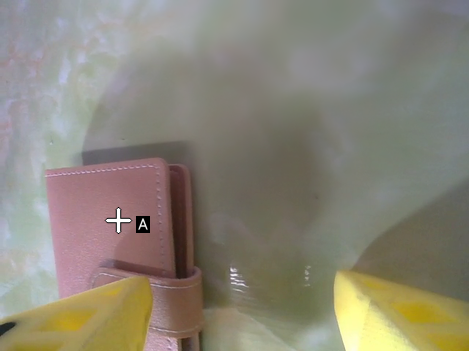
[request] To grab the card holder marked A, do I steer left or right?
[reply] left
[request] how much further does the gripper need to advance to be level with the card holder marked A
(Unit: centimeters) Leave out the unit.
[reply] 2.8
